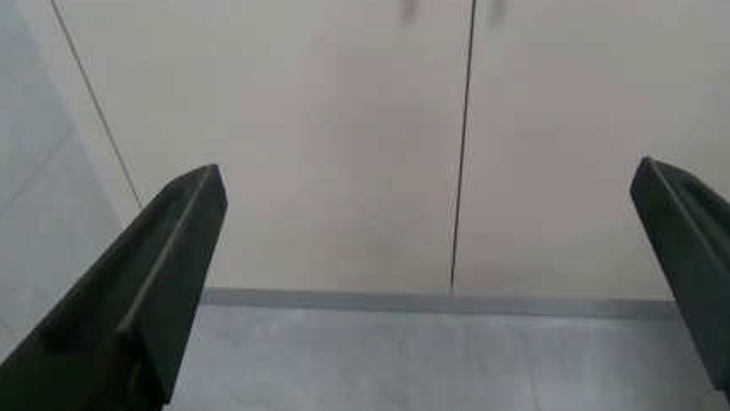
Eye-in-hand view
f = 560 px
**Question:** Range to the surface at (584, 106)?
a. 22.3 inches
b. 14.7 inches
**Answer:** a.

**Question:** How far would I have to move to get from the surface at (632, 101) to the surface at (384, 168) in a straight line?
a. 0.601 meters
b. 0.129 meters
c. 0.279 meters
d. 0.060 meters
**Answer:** c.

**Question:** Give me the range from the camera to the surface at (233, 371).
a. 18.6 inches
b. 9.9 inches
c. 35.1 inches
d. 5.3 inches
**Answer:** c.

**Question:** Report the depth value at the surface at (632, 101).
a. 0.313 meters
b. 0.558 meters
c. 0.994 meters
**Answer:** b.

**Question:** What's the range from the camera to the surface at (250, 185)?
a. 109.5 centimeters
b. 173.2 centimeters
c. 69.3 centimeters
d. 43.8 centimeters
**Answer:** c.

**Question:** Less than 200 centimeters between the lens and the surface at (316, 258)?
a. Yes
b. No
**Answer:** a.

